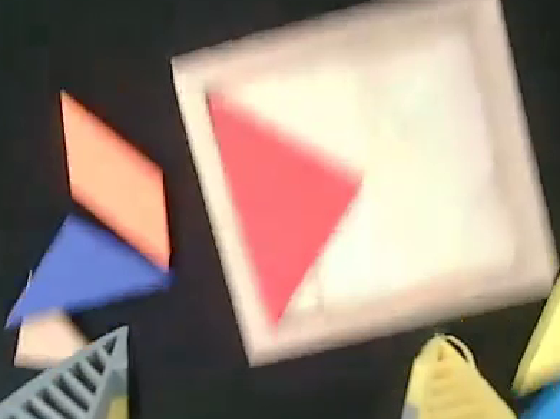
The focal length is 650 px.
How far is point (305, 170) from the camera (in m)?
0.254
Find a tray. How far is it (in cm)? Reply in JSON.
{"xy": [509, 183], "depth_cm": 25.4}
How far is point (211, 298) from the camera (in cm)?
26.1
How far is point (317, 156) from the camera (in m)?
0.253
